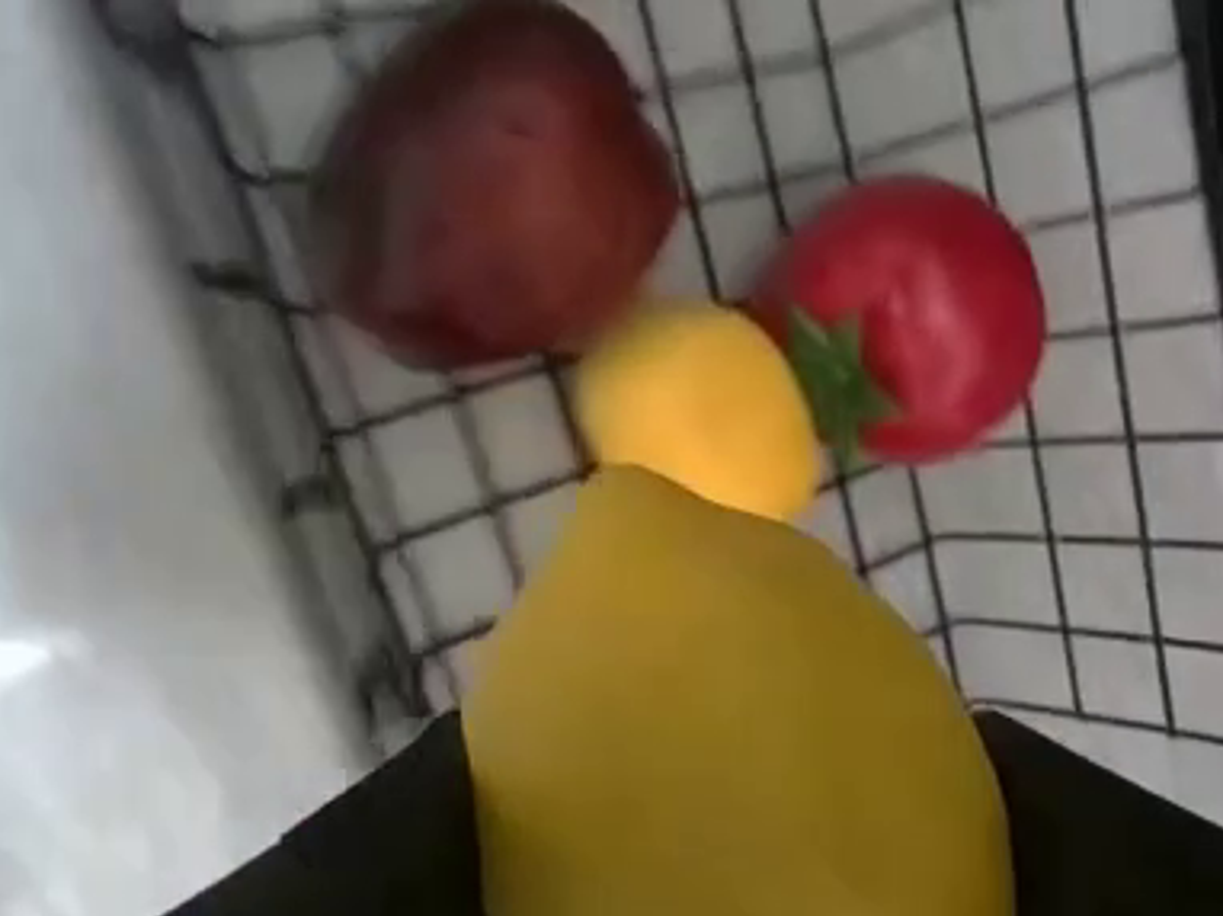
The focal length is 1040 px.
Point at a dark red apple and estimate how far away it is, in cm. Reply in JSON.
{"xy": [494, 184], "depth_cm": 19.5}
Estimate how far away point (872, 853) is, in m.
0.082
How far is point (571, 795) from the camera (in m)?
0.085
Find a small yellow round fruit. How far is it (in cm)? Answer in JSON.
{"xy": [702, 405], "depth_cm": 24.0}
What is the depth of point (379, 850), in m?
0.073
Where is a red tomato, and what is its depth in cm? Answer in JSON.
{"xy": [917, 312], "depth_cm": 24.7}
